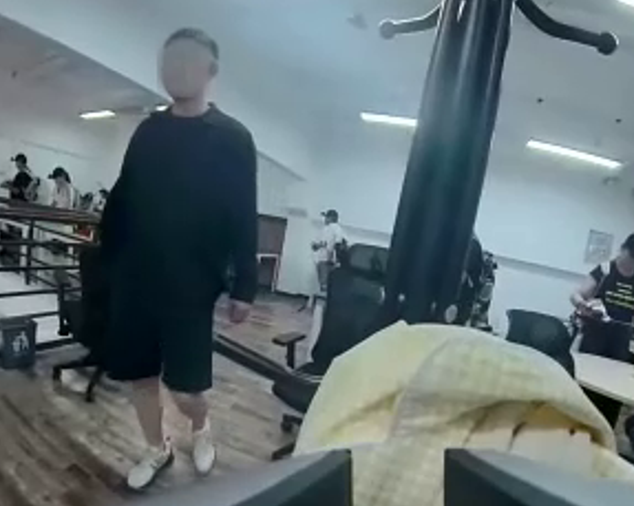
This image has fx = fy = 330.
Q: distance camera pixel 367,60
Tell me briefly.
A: Depth: 3.56 m.
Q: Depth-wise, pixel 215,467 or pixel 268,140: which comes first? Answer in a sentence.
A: I'd say pixel 215,467.
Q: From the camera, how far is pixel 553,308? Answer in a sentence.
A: Pixel 553,308 sits about 4.12 m away.
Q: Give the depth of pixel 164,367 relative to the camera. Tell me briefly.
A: Depth: 1.11 m.
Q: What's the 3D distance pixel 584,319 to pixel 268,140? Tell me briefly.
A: Straight line: 4.07 m.
